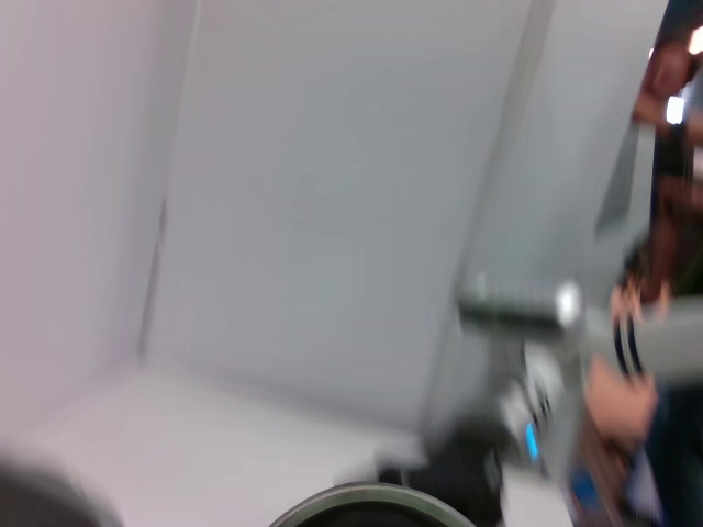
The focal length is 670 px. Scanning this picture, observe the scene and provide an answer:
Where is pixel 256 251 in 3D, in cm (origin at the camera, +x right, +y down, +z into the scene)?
(-14.2, -2.6, 107.6)

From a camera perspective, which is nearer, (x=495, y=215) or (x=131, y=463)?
(x=131, y=463)

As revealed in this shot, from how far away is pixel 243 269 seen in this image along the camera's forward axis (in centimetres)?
108.6

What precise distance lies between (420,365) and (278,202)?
1.135 feet

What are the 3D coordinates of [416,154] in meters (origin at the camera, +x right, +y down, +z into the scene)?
(0.109, -0.172, 1.007)

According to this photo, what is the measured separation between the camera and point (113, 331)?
1.018m

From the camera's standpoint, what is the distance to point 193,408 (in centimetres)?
102.9

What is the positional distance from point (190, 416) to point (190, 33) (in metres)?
0.576

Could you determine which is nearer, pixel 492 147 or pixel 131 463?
pixel 131 463

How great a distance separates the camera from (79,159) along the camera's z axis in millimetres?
821

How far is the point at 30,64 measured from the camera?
694mm

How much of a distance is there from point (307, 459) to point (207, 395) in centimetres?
22.2

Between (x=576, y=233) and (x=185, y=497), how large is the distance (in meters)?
0.661

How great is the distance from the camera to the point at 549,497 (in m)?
1.011

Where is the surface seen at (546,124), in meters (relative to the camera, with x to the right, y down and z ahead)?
(0.294, -0.209, 0.978)

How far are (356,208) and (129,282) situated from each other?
1.204ft

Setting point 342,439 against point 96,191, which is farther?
point 342,439

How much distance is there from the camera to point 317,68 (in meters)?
0.996

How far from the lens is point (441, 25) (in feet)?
3.160

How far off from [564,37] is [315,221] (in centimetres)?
44.6

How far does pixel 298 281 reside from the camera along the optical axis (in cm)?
107.8
